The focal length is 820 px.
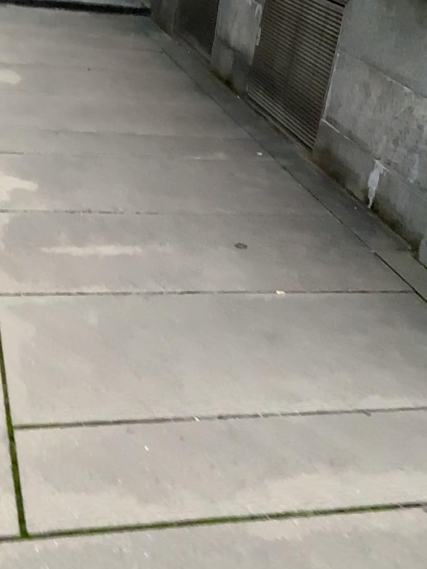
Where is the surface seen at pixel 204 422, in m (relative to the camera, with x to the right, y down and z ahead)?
(-0.03, 0.40, 2.42)

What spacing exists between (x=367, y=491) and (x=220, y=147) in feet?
9.48

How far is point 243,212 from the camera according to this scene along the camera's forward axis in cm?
389

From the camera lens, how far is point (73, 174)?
4003mm

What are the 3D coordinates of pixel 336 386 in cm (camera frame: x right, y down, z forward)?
(39, 33, 270)

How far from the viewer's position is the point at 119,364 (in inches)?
103

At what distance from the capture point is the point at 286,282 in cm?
328

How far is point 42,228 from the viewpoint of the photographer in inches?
133

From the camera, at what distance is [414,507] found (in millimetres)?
2238

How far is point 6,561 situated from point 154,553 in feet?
1.10

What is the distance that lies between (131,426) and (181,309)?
2.29 feet

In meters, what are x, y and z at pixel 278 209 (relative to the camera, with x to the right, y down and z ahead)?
(0.32, -0.37, 4.01)

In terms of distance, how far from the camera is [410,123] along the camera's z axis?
12.7ft

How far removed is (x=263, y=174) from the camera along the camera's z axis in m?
4.46

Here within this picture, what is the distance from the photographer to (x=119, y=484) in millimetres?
2124
